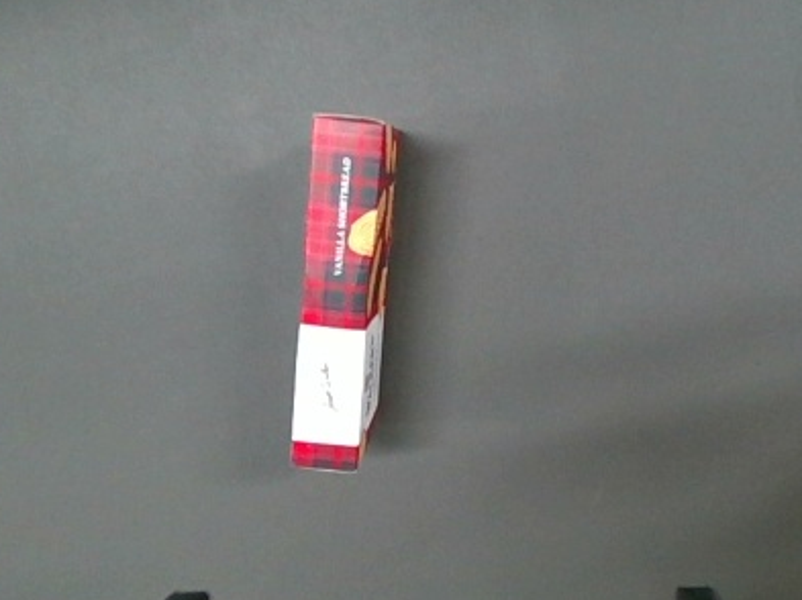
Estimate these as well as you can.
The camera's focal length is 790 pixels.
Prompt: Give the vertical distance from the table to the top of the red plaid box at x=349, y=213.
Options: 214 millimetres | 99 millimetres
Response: 99 millimetres

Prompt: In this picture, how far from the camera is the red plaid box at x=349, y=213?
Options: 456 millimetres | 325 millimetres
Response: 456 millimetres

